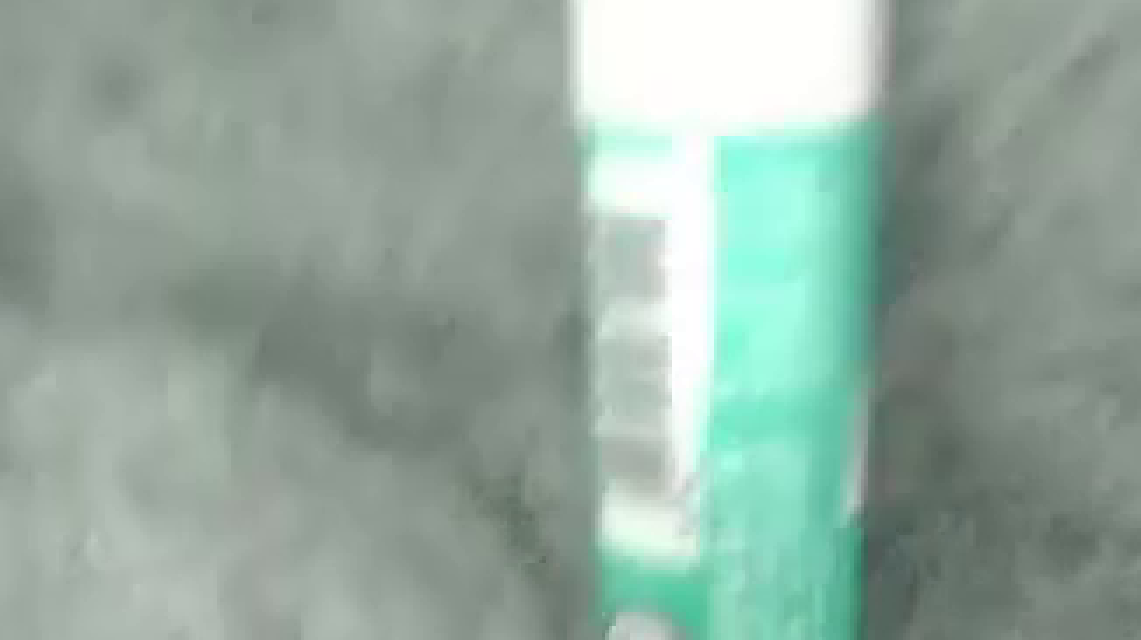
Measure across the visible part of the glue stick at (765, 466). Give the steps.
Real span ≈ 2.0 cm
Endpoints: (596, 466), (866, 466)
Apparent span = 866 − 596 = 270 px
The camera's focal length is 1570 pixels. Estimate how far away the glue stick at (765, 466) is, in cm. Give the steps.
Distance = focal length × real span / apparent span = 1570 × 2.0 / 270 = 11.6 cm
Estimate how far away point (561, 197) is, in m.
0.119
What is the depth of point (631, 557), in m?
0.113
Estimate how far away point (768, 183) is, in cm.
10.0
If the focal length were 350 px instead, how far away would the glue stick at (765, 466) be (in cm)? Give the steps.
Distance = focal length × real span / apparent span = 350 × 2.0 / 270 = 2.6 cm
